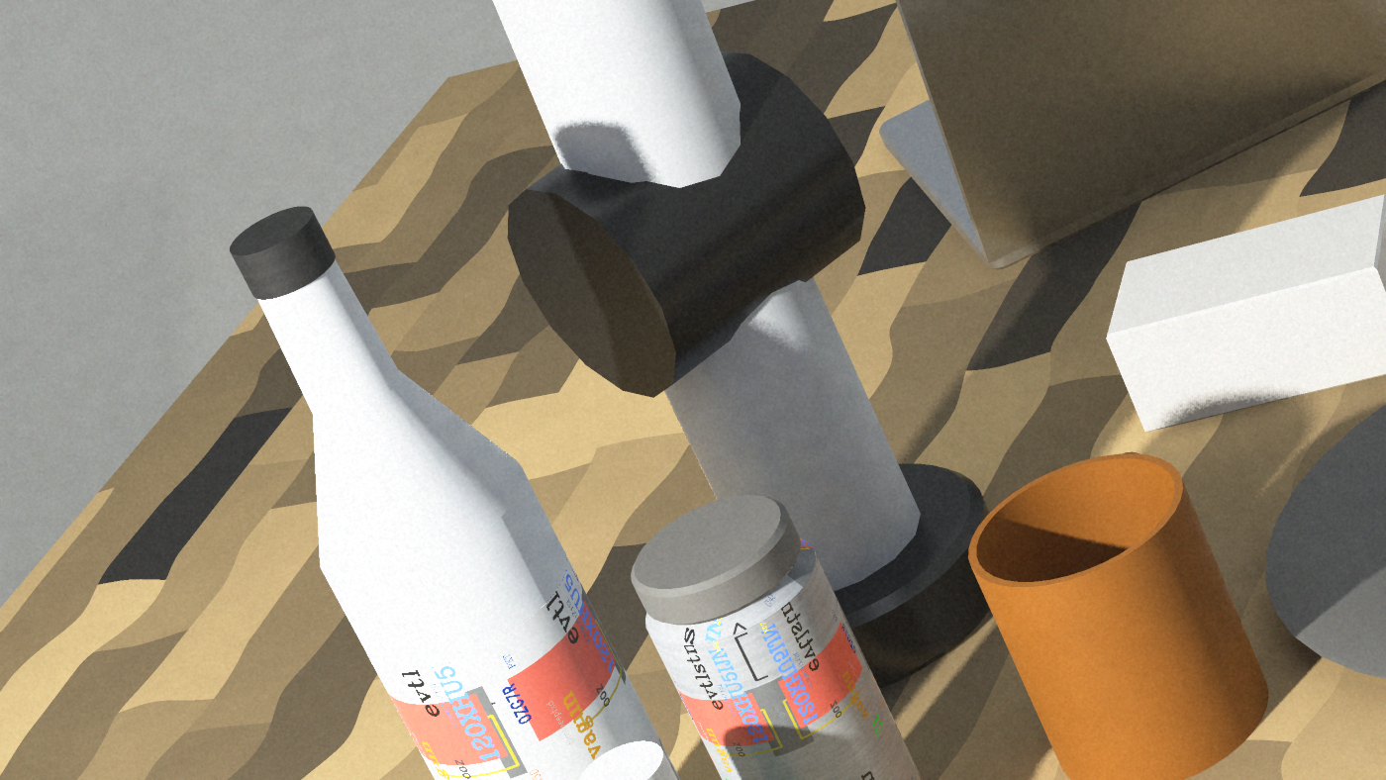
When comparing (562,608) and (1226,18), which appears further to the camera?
(1226,18)

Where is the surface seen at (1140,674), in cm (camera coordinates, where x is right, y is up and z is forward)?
(15.2, -9.6, 119.7)

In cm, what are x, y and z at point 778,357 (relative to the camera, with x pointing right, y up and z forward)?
(3.2, 1.2, 131.7)

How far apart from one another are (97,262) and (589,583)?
3.13 m

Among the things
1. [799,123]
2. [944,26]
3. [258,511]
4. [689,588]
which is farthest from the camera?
[258,511]

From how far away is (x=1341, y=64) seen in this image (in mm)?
1614

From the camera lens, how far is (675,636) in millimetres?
1176

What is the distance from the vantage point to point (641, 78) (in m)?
1.26

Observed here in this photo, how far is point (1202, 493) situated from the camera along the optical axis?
4.520 ft

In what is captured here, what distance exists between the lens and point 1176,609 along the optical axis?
1.19 m

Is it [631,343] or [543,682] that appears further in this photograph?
[631,343]

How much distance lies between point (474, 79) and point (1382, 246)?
890 millimetres

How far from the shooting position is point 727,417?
1326 millimetres

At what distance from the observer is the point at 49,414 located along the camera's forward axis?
4.16 metres

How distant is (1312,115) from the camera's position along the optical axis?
1628mm

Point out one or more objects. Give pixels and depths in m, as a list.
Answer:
- bottle [438,544]: 1.161 m

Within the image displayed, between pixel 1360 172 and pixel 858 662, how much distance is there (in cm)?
47.4

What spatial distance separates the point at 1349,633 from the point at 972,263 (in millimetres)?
454
